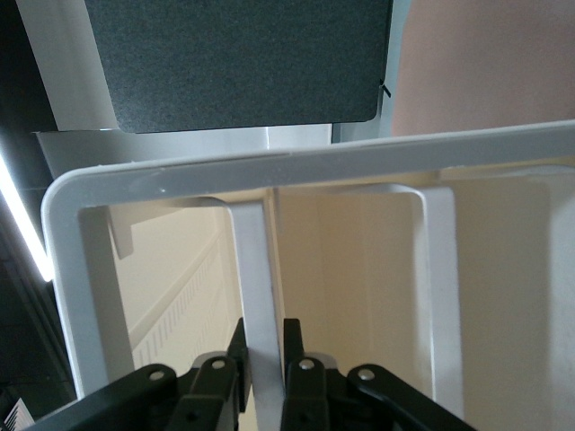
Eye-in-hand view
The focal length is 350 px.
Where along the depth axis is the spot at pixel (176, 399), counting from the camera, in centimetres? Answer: 11.0
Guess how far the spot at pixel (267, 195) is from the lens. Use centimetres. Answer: 12.6
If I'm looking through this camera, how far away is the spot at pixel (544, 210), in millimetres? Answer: 162
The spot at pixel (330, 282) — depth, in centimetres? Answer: 27.1
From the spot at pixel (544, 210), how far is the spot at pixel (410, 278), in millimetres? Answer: 70
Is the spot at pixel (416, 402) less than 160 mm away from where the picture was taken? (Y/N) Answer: Y.
